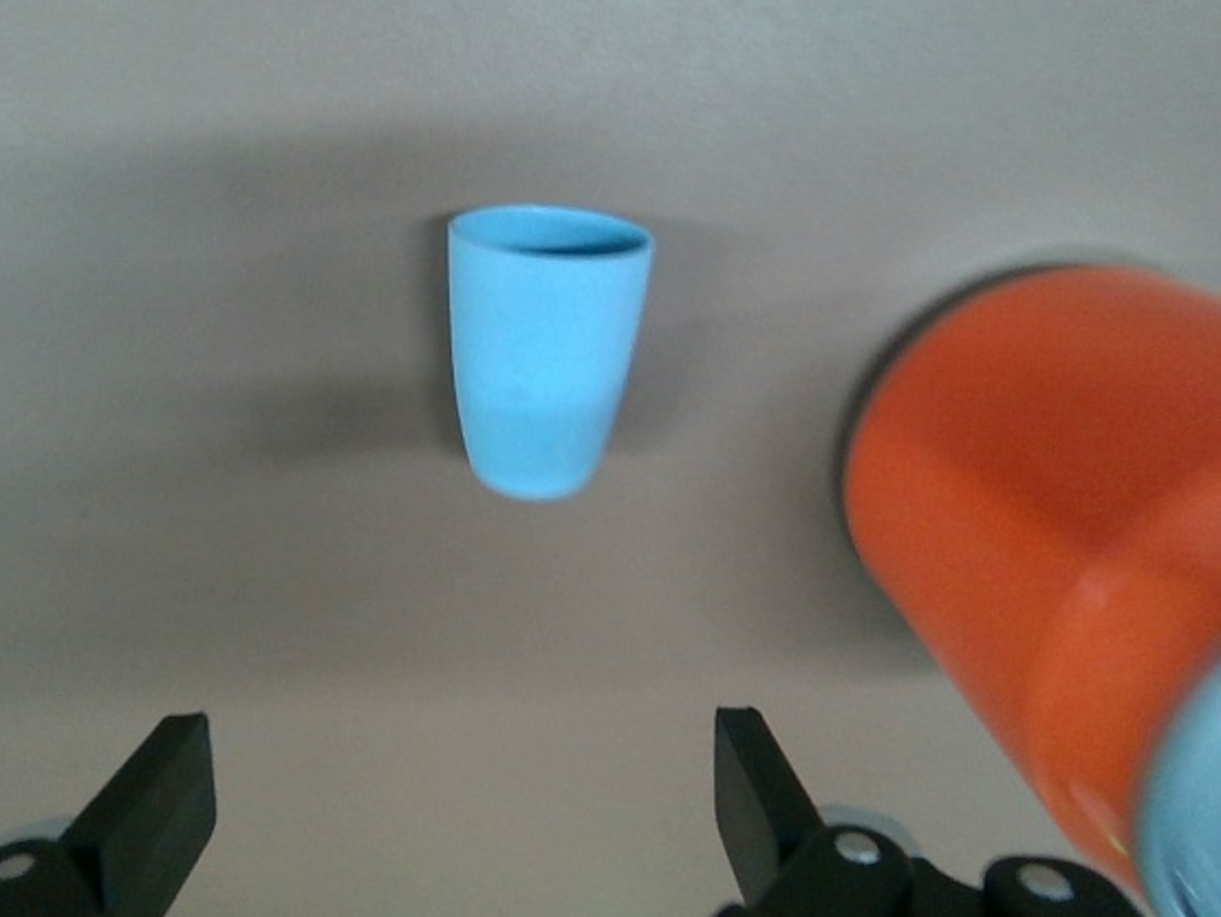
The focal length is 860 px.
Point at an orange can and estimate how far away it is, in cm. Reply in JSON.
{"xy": [1032, 452], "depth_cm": 27.5}
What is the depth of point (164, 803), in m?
0.129
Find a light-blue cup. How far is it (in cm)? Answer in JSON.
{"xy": [547, 278], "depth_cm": 29.7}
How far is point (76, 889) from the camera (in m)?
0.101
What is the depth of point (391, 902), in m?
0.505
